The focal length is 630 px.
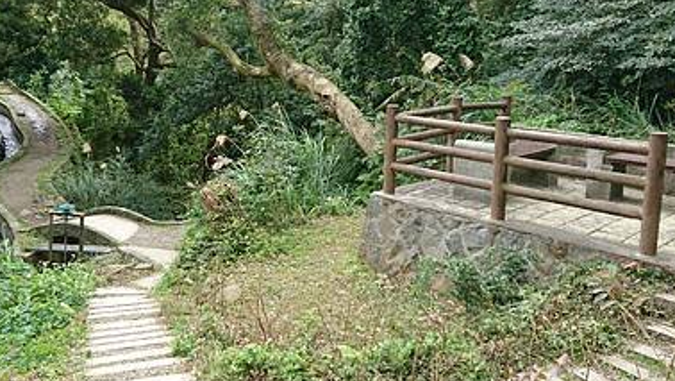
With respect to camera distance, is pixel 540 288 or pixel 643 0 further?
pixel 643 0

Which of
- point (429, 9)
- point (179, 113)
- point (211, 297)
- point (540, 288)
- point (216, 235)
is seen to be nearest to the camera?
point (540, 288)

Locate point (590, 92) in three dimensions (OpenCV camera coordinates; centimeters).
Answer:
(289, -114, 744)

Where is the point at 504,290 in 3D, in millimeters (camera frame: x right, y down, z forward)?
(1051, 628, 4156)

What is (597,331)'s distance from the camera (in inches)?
135

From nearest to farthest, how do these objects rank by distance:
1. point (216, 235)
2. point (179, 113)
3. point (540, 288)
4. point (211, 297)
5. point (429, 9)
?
point (540, 288) < point (211, 297) < point (216, 235) < point (429, 9) < point (179, 113)

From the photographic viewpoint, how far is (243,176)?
6885mm

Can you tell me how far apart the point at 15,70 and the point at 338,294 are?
31.7 feet

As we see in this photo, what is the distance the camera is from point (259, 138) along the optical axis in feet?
26.4

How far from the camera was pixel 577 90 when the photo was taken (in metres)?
7.39

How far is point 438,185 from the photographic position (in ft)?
19.1

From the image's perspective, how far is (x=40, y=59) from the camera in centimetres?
1150

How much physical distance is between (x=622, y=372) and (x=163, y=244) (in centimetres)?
644

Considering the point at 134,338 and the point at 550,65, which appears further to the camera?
the point at 550,65

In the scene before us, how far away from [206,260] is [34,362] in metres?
2.39

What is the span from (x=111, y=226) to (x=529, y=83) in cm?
611

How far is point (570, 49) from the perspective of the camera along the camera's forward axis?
7195 mm

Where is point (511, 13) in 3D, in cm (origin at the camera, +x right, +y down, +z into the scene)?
(260, -266, 955)

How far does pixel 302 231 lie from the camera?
6.54 m

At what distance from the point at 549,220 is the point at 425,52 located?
475 cm

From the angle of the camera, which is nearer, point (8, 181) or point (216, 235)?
point (216, 235)

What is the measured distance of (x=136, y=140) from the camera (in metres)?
12.8

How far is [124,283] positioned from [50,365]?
2785 mm
